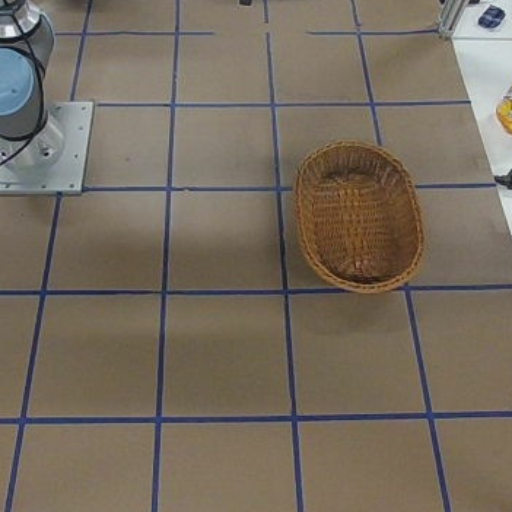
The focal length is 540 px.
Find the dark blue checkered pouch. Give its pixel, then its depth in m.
(492, 16), 1.524 m
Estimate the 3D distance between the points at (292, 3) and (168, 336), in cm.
98.4
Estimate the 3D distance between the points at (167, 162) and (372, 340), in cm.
58.0
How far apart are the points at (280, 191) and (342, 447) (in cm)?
52.5
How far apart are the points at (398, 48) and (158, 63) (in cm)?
62.5
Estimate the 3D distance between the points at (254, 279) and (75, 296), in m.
0.358
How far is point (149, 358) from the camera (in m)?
1.000
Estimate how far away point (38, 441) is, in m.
0.931
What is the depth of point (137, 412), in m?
0.953
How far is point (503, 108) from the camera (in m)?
1.324
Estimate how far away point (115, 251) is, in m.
1.110
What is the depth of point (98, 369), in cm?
99.0
